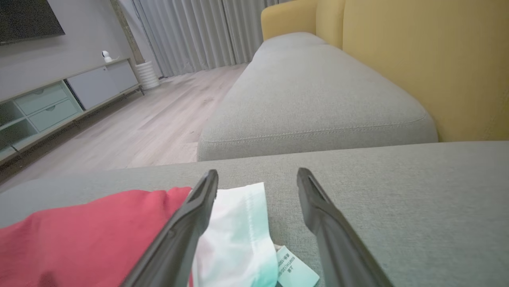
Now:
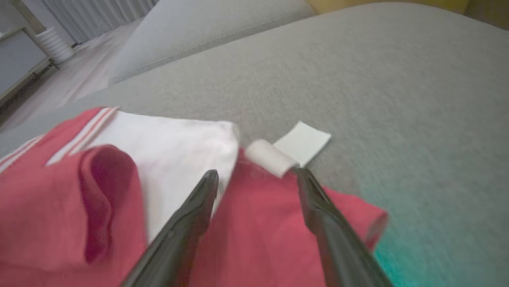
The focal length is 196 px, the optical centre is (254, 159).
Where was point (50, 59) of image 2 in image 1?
[139, 86]
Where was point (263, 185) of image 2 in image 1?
out of view
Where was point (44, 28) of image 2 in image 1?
[143, 60]
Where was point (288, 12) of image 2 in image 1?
[408, 118]
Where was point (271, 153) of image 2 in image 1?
out of view
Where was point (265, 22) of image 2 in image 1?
[380, 124]
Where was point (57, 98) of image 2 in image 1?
[136, 120]
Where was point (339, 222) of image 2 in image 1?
on the gripper
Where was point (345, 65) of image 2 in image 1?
out of view
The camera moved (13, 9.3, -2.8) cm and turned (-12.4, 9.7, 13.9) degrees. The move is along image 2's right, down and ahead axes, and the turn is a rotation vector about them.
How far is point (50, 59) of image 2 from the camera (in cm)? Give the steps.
In image 1: (139, 86)
Lens distortion: too large to triangulate
Depth ≈ 209.6 cm
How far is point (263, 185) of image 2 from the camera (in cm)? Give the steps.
In image 1: out of view, so can't triangulate
Depth ≈ 11.0 cm
